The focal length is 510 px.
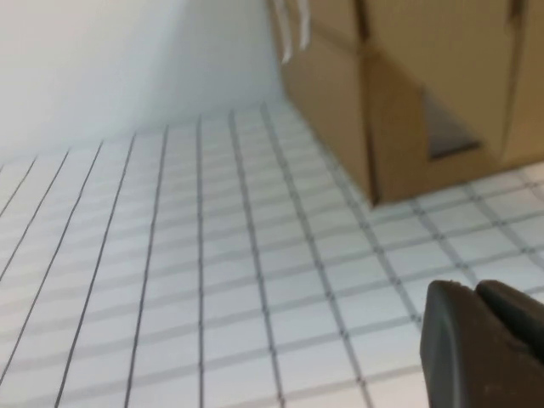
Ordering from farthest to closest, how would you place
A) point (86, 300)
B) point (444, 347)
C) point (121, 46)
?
point (121, 46), point (86, 300), point (444, 347)

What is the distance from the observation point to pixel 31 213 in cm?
54.6

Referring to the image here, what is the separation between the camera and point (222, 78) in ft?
2.185

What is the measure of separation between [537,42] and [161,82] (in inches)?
20.20

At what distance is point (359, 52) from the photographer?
366mm

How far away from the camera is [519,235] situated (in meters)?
0.373

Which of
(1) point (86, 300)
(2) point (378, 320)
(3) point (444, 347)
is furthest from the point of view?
(1) point (86, 300)

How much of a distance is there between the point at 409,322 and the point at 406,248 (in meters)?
0.076

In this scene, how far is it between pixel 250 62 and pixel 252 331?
0.421 m

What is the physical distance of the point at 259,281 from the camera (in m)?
0.380

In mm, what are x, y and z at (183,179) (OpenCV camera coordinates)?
(-89, -33, 550)

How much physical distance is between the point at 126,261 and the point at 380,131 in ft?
0.771

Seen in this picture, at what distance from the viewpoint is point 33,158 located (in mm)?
681

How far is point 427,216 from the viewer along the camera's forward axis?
0.412 m

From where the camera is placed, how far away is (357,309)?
33.8cm

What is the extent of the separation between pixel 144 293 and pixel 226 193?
0.485ft

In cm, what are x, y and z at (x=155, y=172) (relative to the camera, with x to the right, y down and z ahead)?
(-12.5, -4.2, 57.7)

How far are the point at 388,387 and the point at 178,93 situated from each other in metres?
0.490

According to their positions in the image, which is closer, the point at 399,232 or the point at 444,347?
the point at 444,347

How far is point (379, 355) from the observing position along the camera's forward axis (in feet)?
0.994

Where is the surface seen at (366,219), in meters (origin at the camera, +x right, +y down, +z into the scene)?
(0.082, 0.008, 0.423)

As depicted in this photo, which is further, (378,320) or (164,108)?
(164,108)

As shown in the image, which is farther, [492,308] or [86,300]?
[86,300]
